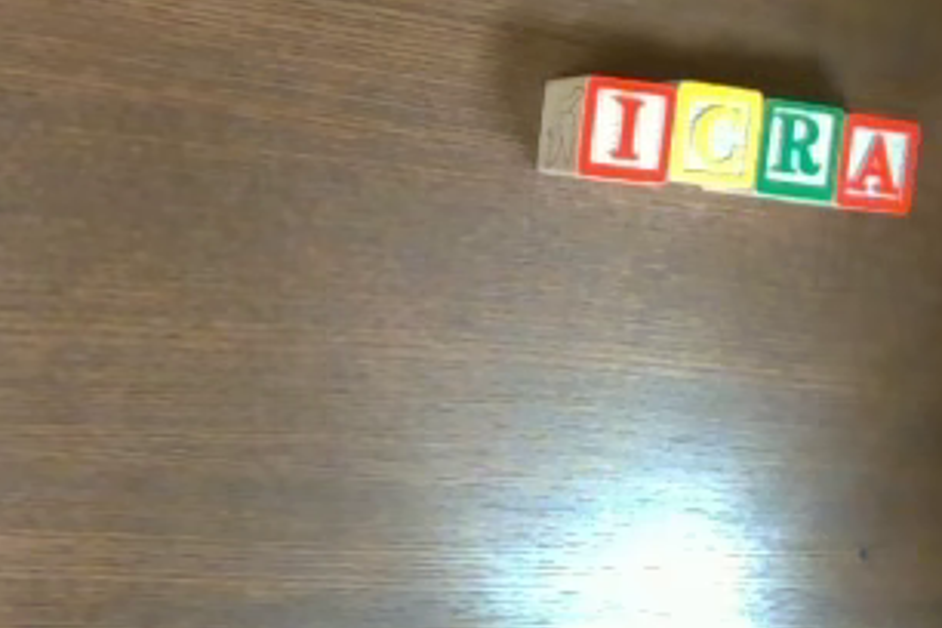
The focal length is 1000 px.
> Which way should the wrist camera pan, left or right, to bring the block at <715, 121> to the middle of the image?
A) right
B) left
A
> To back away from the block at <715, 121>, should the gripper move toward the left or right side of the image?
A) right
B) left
B
